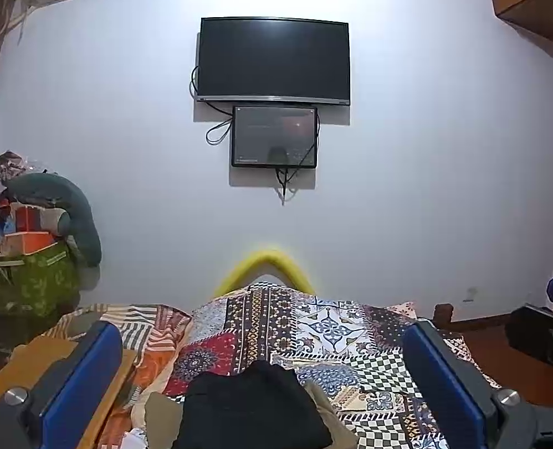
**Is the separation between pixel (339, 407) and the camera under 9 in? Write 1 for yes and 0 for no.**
0

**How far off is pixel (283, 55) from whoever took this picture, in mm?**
1481 mm

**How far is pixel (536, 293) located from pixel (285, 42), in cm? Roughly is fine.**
231 cm

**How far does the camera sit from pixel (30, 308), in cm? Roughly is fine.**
120 cm

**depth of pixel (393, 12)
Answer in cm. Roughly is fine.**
154 cm

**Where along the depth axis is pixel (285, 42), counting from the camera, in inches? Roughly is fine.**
58 in

